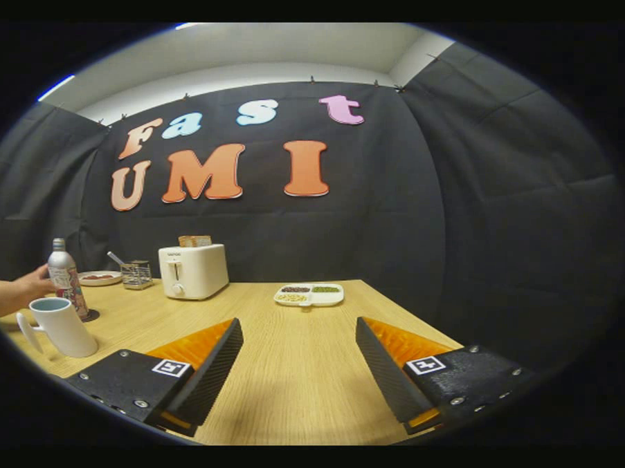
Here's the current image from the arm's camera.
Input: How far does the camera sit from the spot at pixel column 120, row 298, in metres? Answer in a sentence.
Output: The camera sees the spot at pixel column 120, row 298 at a depth of 0.395 metres.
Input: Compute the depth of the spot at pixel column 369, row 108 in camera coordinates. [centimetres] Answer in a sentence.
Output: The camera sees the spot at pixel column 369, row 108 at a depth of 81.5 centimetres.
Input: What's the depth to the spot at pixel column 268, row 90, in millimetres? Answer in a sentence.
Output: The spot at pixel column 268, row 90 lies at roughly 804 millimetres from the camera.
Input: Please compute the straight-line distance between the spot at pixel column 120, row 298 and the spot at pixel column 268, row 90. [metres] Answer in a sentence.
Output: Going straight from the spot at pixel column 120, row 298 to the spot at pixel column 268, row 90 covers 1.060 metres.
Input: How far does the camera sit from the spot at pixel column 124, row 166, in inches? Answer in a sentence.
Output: The distance from the camera to the spot at pixel column 124, row 166 is 30.5 inches.
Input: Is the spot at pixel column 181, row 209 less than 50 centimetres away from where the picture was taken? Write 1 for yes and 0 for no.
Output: 0
